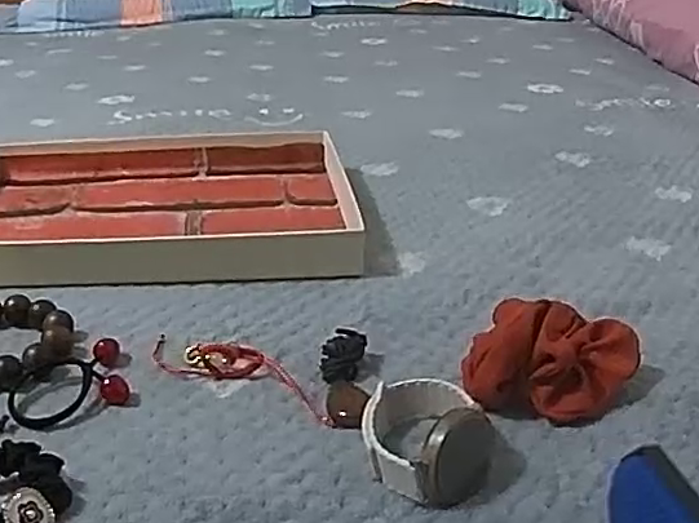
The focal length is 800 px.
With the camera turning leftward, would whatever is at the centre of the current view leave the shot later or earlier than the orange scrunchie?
later

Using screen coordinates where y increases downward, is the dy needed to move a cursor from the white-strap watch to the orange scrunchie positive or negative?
negative

